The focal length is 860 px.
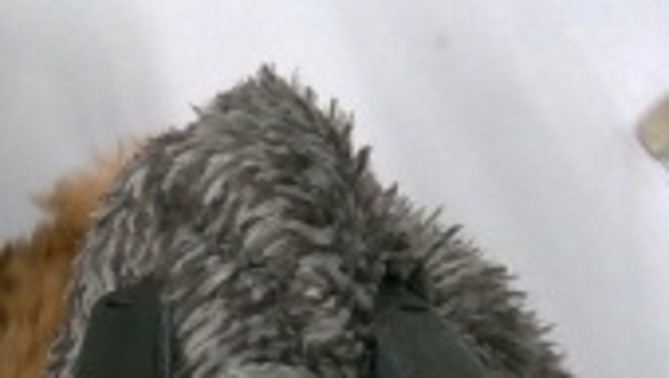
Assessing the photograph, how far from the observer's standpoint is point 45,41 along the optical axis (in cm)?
29.5

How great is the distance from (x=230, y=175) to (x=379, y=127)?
0.170 meters

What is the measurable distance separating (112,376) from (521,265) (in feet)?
0.586

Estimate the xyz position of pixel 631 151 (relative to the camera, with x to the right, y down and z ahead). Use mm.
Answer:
(80, -9, 258)

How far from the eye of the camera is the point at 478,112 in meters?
0.268

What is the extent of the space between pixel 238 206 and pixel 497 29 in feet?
0.671

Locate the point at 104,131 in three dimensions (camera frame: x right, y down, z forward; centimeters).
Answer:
(-7.4, -1.9, 27.0)

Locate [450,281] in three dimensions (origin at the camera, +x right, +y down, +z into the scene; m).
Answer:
(0.014, 0.012, 0.111)

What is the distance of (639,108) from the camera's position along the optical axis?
0.266 m

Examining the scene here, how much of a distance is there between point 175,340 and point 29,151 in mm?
199

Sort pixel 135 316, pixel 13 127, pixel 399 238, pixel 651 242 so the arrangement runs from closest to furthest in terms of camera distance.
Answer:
pixel 135 316
pixel 399 238
pixel 651 242
pixel 13 127

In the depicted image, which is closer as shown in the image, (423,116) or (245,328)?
(245,328)

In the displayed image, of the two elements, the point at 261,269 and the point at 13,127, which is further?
the point at 13,127

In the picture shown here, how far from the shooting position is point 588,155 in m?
0.258

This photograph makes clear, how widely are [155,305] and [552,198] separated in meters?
0.179

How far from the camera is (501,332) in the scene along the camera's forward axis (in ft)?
0.362

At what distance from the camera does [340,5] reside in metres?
0.295

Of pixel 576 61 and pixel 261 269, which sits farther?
pixel 576 61

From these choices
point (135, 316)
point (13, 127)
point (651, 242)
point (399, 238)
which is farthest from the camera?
point (13, 127)

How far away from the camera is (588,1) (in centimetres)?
29.0

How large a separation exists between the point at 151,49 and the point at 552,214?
0.454 feet

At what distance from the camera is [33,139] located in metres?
0.270

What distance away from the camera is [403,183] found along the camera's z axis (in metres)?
0.255
